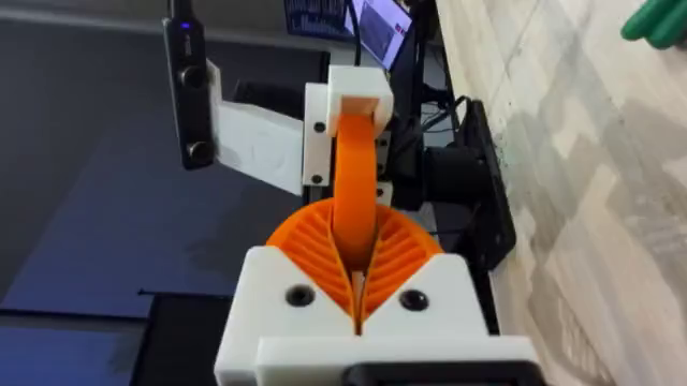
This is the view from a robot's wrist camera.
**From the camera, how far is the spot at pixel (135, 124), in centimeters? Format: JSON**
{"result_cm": 255}

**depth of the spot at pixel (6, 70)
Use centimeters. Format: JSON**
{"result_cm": 264}

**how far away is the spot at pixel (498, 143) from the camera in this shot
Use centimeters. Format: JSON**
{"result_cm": 42}

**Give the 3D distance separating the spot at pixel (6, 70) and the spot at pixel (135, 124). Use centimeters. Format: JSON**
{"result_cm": 100}

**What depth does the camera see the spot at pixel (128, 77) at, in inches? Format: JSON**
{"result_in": 106}

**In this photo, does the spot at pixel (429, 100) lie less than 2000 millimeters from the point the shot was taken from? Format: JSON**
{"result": true}

